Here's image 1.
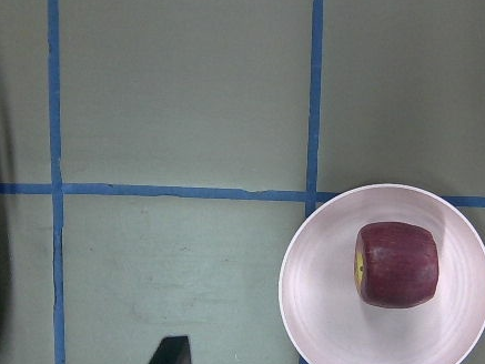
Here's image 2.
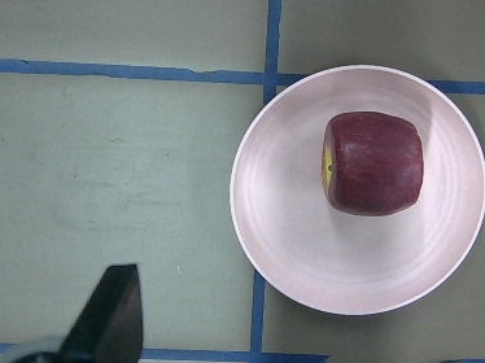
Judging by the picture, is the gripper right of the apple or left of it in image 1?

Left

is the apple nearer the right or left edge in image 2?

Right

